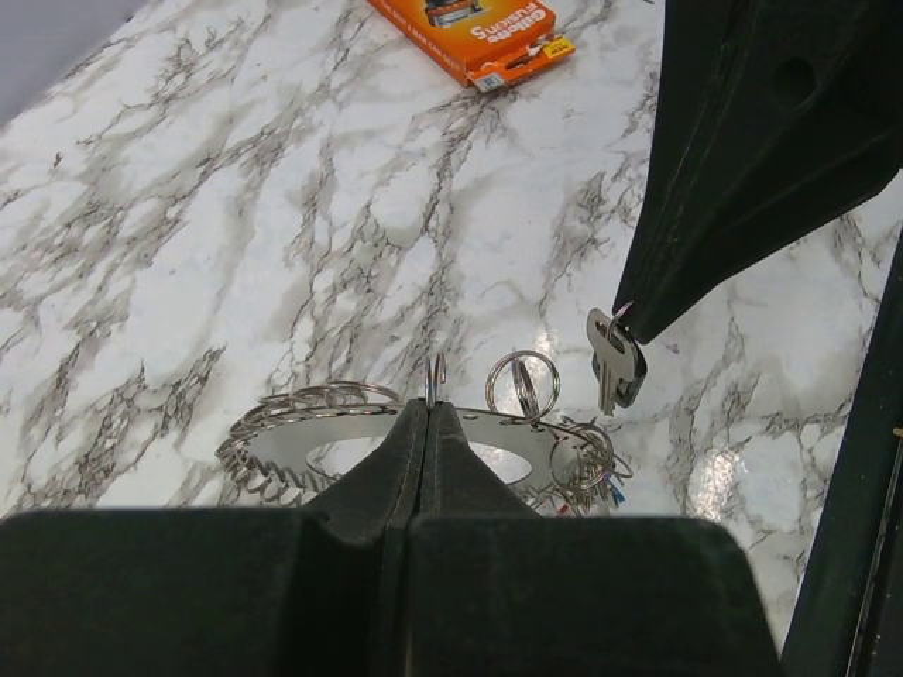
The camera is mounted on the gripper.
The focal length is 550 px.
<question>Taking the point where the gripper's fingers meet when closed as the origin, give the x, y, z location of the metal key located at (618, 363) in cm along the camera axes, x forward, y left, z up.</question>
<answer>2.8, -5.9, 1.3</answer>
